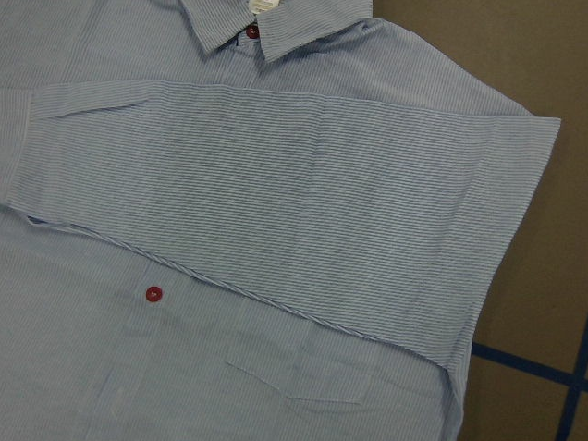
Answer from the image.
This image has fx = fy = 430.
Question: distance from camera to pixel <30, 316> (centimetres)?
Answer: 35.0 centimetres

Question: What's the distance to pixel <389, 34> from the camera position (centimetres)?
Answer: 37.5 centimetres

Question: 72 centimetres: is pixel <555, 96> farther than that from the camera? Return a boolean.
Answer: false

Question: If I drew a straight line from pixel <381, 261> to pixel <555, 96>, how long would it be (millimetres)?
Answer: 211 millimetres

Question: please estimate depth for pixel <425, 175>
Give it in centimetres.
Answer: 35.9 centimetres

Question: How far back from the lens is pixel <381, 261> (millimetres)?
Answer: 350 millimetres

